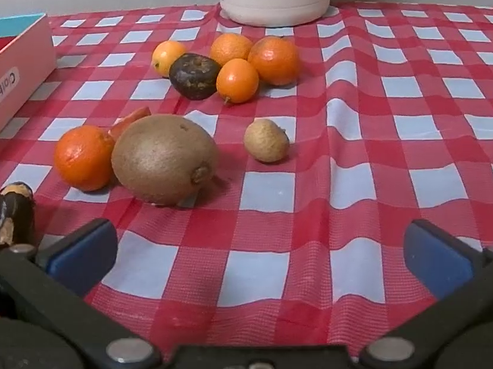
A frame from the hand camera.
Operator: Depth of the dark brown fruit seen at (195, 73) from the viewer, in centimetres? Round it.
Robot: 34
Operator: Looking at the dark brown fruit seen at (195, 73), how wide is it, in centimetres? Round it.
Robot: 4
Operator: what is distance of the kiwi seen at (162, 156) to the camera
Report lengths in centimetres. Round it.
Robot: 22
